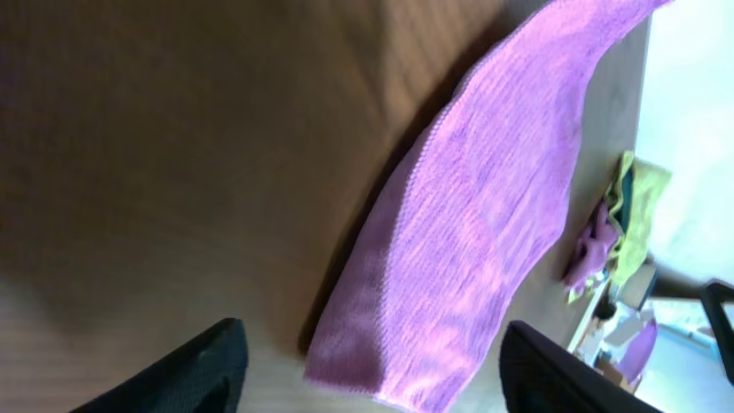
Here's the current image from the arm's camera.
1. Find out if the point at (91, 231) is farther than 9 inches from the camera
No.
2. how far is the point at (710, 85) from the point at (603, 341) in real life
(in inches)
Approx. 42.5 inches.
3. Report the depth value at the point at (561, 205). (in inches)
Approx. 14.7 inches.
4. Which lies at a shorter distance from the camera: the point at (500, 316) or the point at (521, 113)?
The point at (521, 113).
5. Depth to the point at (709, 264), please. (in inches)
Approx. 43.5 inches.
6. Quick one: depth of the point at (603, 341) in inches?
Approx. 51.6 inches.
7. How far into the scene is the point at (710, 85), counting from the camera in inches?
Approx. 20.6 inches.
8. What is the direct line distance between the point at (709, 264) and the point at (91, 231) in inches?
Approx. 58.8 inches.
